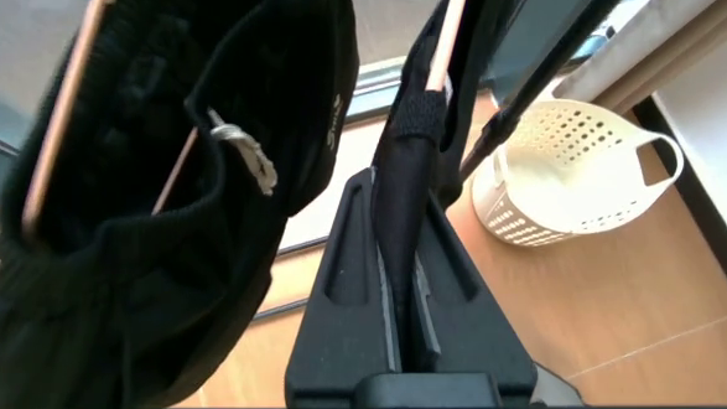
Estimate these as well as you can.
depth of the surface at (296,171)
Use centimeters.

Roughly 47.9 cm from the viewpoint.

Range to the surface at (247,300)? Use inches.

Somewhere near 17.3 in.

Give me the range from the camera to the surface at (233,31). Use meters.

Maybe 0.254 m.

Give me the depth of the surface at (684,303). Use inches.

Close to 50.8 in.

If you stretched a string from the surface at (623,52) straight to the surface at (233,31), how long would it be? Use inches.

roughly 45.7 in

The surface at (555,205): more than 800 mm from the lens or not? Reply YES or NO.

YES

